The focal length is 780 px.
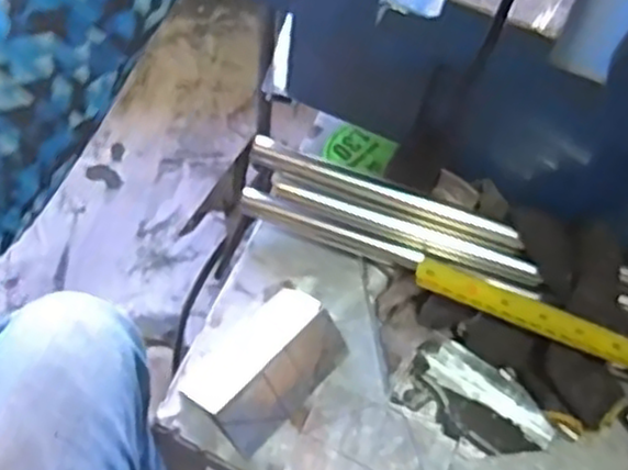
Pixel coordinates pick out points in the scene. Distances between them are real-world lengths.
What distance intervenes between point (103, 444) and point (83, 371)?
51 millimetres

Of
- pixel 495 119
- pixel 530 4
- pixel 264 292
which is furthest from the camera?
pixel 264 292

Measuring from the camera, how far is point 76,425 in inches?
20.38

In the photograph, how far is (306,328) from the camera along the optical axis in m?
0.511

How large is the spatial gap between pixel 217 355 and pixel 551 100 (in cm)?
26.0

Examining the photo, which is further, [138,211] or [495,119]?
[138,211]

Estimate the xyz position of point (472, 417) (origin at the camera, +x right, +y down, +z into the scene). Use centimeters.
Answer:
(10.2, 11.8, 53.4)

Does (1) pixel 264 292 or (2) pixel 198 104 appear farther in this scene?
(2) pixel 198 104

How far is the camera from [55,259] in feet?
3.585

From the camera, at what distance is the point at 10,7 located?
0.801ft

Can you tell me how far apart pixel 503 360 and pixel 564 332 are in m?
0.042

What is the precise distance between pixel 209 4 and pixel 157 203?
36.8cm

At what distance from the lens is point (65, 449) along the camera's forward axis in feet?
1.663

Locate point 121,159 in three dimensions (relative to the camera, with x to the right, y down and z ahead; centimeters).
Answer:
(-29.6, -11.5, 116.4)

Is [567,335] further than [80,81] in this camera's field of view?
Yes

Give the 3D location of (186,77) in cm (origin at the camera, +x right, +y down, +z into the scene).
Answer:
(-21.0, -25.8, 124.1)

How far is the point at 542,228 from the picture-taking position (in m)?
0.546

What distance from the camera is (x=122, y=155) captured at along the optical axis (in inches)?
45.80

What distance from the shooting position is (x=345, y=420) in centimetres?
51.8

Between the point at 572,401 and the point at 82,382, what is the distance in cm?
31.9

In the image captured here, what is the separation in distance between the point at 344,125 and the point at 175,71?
0.698 metres

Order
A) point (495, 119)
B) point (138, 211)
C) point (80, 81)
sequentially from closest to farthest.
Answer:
point (80, 81) → point (495, 119) → point (138, 211)

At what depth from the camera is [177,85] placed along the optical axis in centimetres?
122.9
